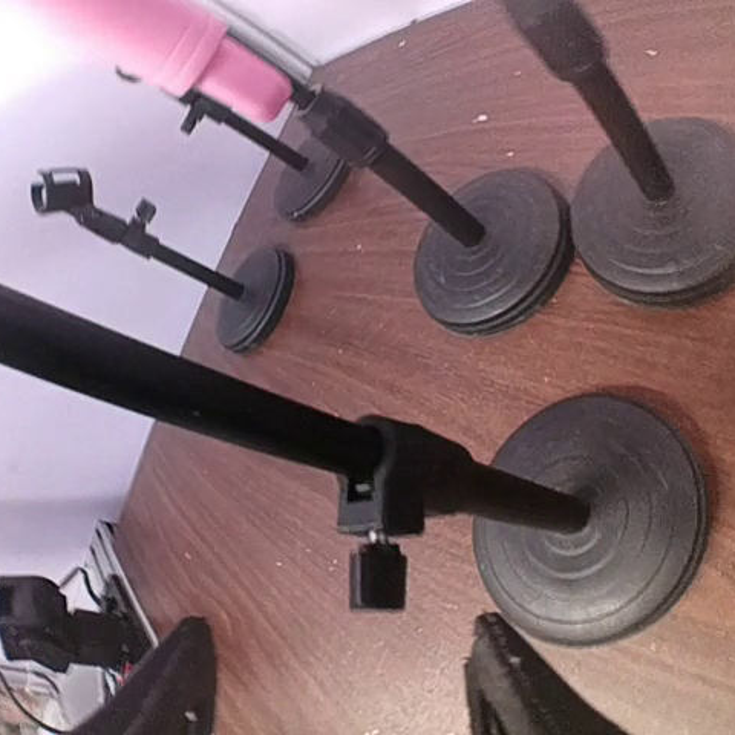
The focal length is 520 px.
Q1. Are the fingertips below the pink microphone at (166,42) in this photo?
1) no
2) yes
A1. 2

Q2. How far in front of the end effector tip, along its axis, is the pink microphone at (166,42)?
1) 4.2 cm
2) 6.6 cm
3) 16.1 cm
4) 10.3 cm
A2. 4

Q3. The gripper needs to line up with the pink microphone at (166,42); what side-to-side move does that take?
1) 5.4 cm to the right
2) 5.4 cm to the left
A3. 2

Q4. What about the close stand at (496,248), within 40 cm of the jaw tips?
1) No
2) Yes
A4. 2

